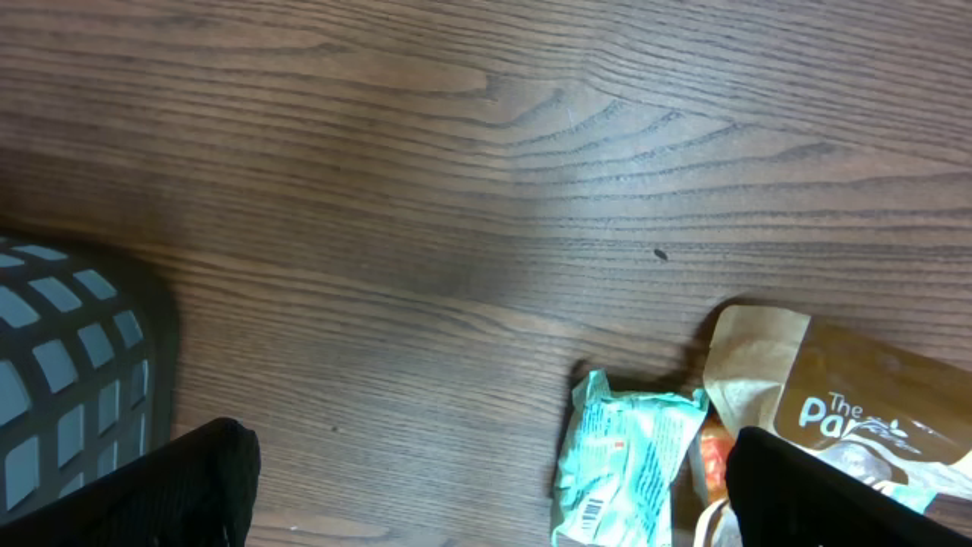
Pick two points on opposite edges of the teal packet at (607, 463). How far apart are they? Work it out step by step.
Actual span ≈ 6.4 cm
Opposite edges: (560, 454), (675, 476)
Span in the image = sqrt((675 - 560)^2 + (476 - 454)^2) = 117 px
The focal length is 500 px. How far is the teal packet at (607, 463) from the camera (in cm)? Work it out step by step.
Depth = focal length * actual span / span in the image = 500 * 6.4 / 117 = 27.4 cm
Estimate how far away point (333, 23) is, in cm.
24.9
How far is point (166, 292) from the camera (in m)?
0.280
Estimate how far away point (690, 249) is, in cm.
27.4
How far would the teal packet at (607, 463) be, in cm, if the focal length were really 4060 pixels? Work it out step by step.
Depth = focal length * actual span / span in the image = 4060 * 6.4 / 117 = 222.1 cm
